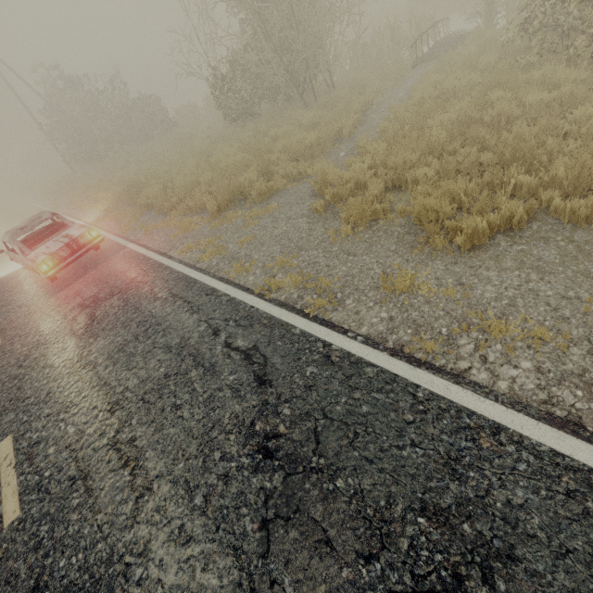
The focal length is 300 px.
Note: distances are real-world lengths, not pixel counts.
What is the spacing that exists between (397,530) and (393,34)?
19414 millimetres

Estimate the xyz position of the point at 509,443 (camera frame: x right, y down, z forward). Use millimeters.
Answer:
(1636, 1130, 2281)

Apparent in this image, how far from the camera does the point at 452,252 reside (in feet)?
13.8

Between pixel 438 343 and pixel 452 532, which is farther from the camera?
pixel 438 343

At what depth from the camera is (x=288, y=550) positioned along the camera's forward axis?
220 cm

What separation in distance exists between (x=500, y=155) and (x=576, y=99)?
2.79 meters

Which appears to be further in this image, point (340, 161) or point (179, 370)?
point (340, 161)

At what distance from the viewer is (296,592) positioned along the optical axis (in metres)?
2.02

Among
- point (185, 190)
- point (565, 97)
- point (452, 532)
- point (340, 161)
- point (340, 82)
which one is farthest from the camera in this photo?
point (340, 82)

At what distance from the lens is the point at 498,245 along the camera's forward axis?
13.1 feet

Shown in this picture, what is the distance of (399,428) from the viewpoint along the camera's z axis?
8.52ft

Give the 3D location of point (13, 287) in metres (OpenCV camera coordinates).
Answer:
(-8.66, -0.27, 9.07)

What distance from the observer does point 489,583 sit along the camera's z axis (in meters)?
1.79

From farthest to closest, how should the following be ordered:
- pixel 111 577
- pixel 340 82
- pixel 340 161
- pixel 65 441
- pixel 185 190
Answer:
pixel 340 82, pixel 185 190, pixel 340 161, pixel 65 441, pixel 111 577

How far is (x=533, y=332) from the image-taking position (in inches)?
116

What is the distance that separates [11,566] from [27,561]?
179 millimetres

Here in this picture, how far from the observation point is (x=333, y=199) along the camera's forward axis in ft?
21.1

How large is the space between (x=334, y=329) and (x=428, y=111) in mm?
7035

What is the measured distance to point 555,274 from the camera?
11.1 ft

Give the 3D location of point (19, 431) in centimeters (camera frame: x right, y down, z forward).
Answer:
(-388, 189, 416)

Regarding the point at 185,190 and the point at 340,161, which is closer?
the point at 340,161

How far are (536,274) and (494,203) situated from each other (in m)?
1.33

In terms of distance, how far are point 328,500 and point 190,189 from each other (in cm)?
955
